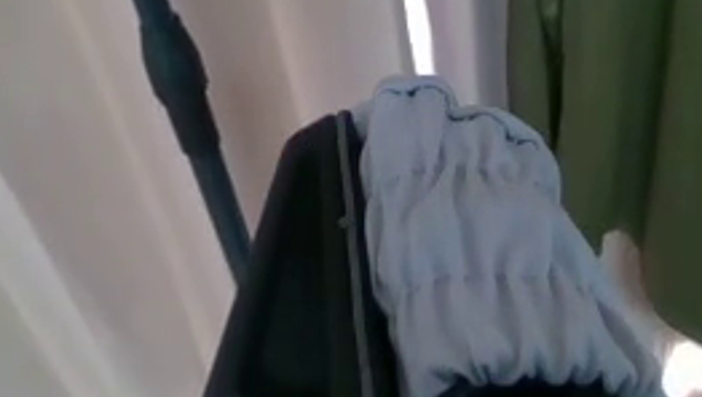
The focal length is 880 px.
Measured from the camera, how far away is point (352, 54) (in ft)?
2.51

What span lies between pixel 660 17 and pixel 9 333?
2.638 ft

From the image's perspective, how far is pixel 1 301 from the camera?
3.288 ft

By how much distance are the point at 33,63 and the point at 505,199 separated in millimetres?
720

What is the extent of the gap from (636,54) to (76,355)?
0.72 m

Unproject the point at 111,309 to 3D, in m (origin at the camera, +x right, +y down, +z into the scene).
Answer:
(-0.270, 0.124, 0.982)

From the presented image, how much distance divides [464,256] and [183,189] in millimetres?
839

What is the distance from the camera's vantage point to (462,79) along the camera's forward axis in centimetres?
76.6

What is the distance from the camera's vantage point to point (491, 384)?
0.09m

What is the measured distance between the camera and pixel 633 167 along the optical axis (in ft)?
2.50

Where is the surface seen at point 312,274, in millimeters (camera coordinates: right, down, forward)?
(-5, 9, 102)

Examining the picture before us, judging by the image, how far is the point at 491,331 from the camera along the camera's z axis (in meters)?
0.09

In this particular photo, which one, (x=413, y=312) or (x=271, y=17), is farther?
(x=271, y=17)

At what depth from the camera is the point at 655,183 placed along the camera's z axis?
2.460 ft

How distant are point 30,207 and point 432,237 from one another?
800 mm

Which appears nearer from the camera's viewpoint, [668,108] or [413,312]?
[413,312]

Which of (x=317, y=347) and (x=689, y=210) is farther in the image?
(x=689, y=210)

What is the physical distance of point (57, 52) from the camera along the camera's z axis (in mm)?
761

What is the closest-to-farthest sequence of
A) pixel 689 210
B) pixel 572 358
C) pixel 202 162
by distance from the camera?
pixel 572 358 → pixel 202 162 → pixel 689 210

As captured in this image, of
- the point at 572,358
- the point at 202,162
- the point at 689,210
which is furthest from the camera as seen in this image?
the point at 689,210

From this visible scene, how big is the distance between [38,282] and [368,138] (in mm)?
893

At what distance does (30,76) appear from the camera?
29.88 inches

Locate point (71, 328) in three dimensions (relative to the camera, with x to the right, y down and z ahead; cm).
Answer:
(-31.9, 14.7, 99.3)
